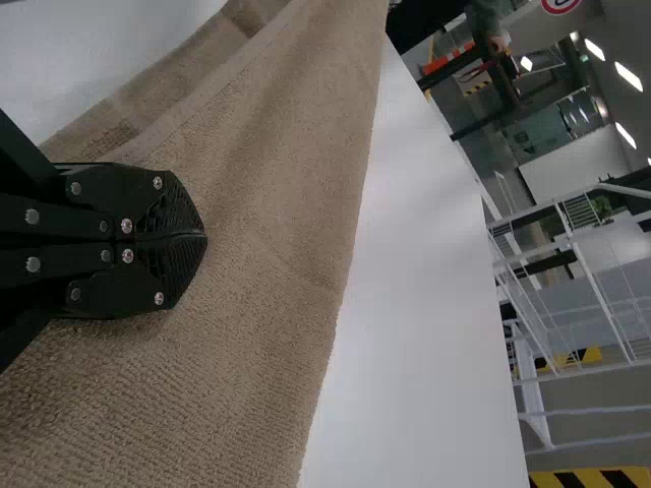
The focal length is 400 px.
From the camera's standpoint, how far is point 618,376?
194.4cm
